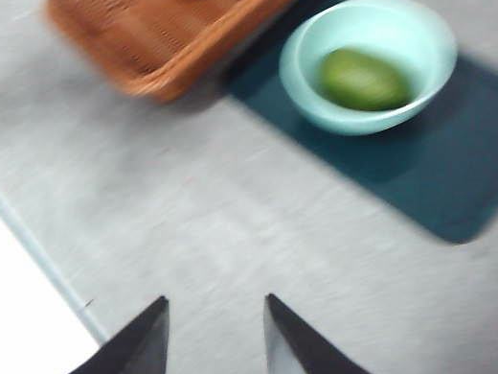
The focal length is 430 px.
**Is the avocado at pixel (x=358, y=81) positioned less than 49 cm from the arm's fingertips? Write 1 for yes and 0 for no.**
1

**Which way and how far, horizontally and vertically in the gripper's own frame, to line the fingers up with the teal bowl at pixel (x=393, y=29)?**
right by 15.1 cm, then up by 7.9 cm

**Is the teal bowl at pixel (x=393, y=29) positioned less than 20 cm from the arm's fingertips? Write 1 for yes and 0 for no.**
0

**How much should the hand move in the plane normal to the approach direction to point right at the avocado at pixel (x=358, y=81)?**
right by 11.4 cm, then up by 3.9 cm

